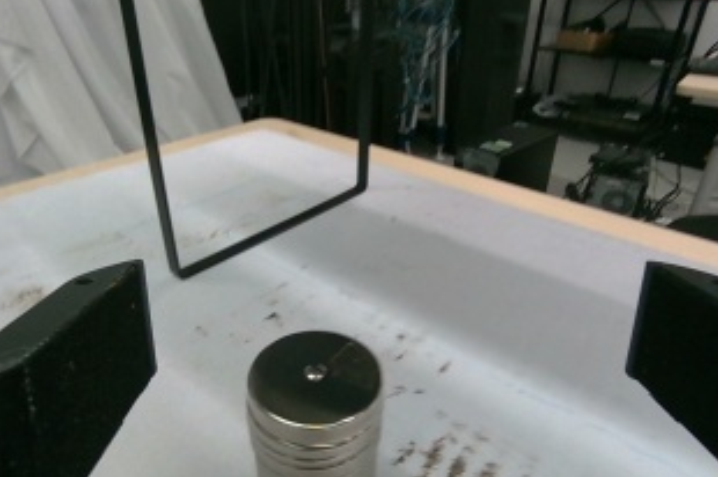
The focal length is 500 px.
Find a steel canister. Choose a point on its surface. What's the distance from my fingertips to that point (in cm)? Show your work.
Where the fingertips would meet: pixel (382, 286), depth: about 11.2 cm
Steel canister: pixel (313, 378), depth: about 14.4 cm
Forward = object depth - fingertip depth = 14.4 - 11.2 = 3.2 cm
Right of the fingertips: about -1.7 cm
Down from the fingertips: about 2.9 cm
Distance = sqrt(forward^2 + right^2 + down^2) = sqrt(3.2^2 + (-1.7)^2 + 2.9^2) = 4.6 cm
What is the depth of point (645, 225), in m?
0.446
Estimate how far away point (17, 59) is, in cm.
142.9
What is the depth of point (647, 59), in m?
2.495
